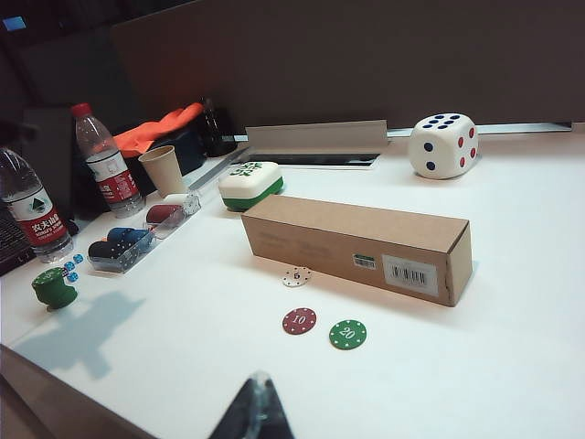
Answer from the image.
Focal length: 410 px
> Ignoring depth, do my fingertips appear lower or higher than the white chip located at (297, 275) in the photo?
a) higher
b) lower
b
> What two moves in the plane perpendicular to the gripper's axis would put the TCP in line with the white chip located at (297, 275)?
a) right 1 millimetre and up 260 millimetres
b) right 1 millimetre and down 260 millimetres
b
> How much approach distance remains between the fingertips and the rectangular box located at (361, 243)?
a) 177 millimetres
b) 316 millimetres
b
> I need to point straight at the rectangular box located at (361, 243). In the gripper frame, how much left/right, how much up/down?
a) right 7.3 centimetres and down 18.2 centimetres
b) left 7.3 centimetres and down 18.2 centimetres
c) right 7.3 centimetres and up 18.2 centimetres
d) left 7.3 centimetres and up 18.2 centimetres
a
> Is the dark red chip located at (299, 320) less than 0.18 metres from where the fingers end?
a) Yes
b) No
b
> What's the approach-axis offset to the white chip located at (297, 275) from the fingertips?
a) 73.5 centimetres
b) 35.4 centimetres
b
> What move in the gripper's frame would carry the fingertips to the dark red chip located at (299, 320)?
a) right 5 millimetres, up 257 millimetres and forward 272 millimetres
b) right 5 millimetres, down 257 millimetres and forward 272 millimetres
b
